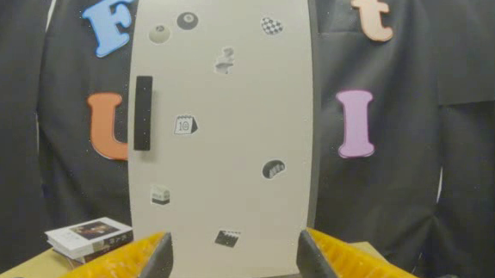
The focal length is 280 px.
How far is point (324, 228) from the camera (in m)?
1.031
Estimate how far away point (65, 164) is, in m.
1.045
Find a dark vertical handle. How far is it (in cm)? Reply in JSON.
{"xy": [142, 113], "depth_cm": 48.6}
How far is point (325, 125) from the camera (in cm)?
102.8
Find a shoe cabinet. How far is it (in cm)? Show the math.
Position in the image: (223, 122)
Opposite edges: (127, 118), (313, 119)
Size in the image = sqrt((313 - 127)**2 + (119 - 118)**2) = 186 px
True size ~ 34.0 cm
Depth = focal length * true size / size in the image = 280 * 34.0 / 186 = 51.2 cm
